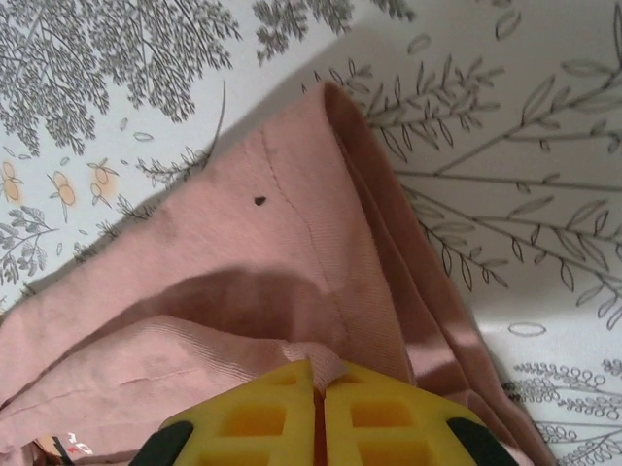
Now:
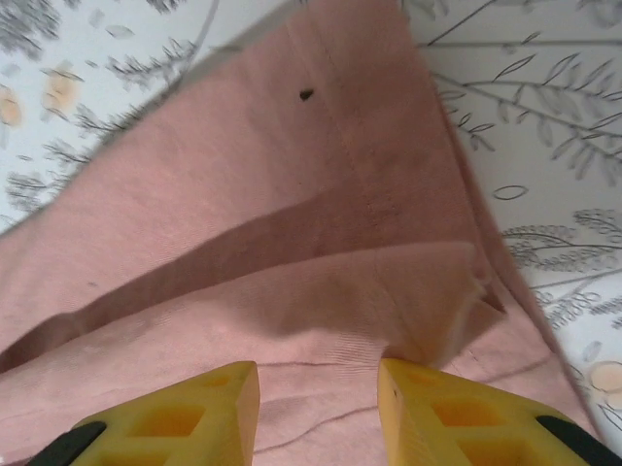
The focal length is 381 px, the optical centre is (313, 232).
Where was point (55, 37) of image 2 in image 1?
[93, 137]
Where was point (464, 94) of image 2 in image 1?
[472, 228]
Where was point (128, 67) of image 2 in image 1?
[154, 168]
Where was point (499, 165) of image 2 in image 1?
[513, 301]
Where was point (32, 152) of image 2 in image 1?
[88, 229]
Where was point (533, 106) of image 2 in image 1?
[552, 249]
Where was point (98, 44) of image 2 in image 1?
[127, 146]
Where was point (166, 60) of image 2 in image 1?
[185, 166]
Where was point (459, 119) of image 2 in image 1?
[468, 252]
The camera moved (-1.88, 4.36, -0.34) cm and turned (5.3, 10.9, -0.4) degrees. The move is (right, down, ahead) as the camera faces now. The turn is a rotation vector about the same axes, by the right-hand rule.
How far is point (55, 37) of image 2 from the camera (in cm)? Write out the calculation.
Match in image 1: (93, 137)
Lens distortion: small
Corrected for the turn = (93, 137) rotated by (-5.3, -10.9, 0.4) degrees = (-10, 161)
Disparity in y = 161 − 37 = 124 px
Pixels from centre = 161 − 232 = -71 px
Depth = (focal length × move down − pixels from centre × move ahead) / disparity = (381 × 4.36 − (-71) × (-0.34)) / 124 = (1661.16 − 24.14) / 124 = 1637.02 / 124 = 13.2 cm
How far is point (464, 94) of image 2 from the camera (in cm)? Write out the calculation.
Match in image 1: (472, 228)
Lens distortion: small
Corrected for the turn = (472, 228) rotated by (-5.3, -10.9, 0.4) degrees = (392, 263)
Disparity in y = 263 − 94 = 169 px
Pixels from centre = 263 − 232 = 31 px
Depth = (focal length × move down − pixels from centre × move ahead) / disparity = (381 × 4.36 − 31 × (-0.34)) / 169 = (1661.16 − (-10.54)) / 169 = 1671.7 / 169 = 9.9 cm
